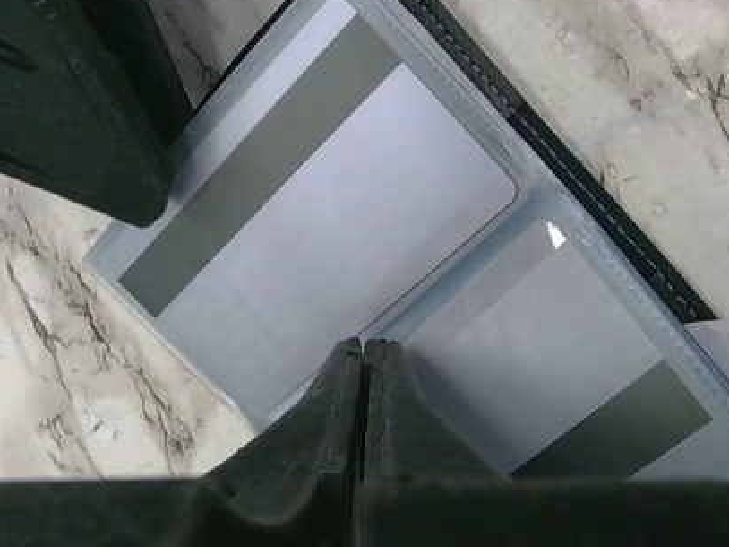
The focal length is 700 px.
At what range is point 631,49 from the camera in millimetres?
136

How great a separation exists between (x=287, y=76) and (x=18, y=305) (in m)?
0.13

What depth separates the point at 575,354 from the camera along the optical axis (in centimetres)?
13.2

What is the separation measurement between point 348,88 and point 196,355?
0.07m

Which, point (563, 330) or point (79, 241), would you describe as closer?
point (563, 330)

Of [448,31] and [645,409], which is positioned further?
[448,31]

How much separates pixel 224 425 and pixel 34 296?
78 mm

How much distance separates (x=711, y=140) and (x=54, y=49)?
0.12 meters

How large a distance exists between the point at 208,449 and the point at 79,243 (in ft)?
0.23

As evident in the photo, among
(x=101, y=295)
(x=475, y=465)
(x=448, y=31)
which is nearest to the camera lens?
(x=475, y=465)

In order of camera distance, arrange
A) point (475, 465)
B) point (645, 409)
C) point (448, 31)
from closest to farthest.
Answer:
point (475, 465) < point (645, 409) < point (448, 31)

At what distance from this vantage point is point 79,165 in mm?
137

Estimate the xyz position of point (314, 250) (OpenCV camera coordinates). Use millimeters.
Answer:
(-11, -5, 155)

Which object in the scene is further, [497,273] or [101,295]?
[101,295]

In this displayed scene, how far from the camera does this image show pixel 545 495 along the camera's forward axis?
3.3cm

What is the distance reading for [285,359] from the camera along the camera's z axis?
0.16 meters

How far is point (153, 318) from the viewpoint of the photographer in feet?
0.56

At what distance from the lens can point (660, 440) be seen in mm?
125

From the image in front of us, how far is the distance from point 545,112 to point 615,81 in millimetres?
15

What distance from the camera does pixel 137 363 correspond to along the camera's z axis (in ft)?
0.67

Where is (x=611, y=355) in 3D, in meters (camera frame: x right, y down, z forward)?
(0.046, 0.015, 0.129)

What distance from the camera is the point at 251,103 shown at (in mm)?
151

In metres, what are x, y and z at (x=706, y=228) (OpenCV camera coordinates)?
(0.067, -0.009, 0.133)
